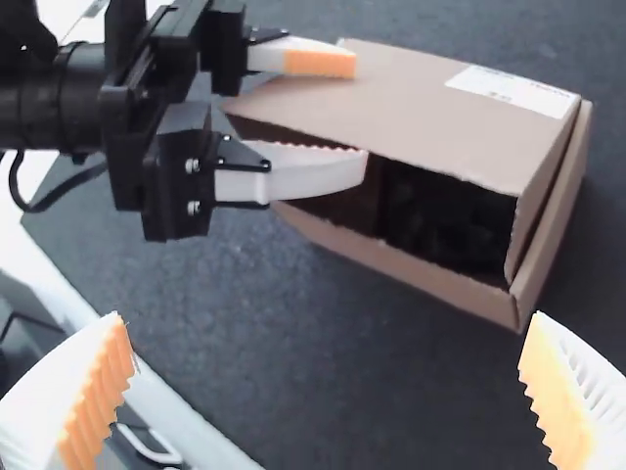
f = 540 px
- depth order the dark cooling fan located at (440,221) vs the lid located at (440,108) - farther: dark cooling fan
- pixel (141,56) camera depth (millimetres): 213
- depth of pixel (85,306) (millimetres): 476
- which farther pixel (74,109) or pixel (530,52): pixel (530,52)
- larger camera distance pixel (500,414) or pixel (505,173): pixel (500,414)
